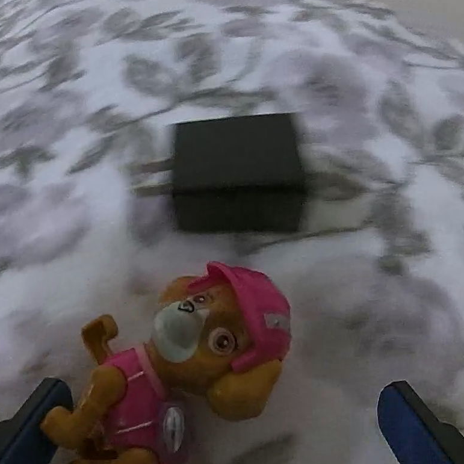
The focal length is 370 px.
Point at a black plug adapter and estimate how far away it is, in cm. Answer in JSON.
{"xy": [236, 170], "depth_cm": 12.4}
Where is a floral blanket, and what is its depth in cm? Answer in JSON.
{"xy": [23, 102], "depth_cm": 18.4}
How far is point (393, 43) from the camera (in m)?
0.217
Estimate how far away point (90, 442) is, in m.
0.095
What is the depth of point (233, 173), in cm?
12.4
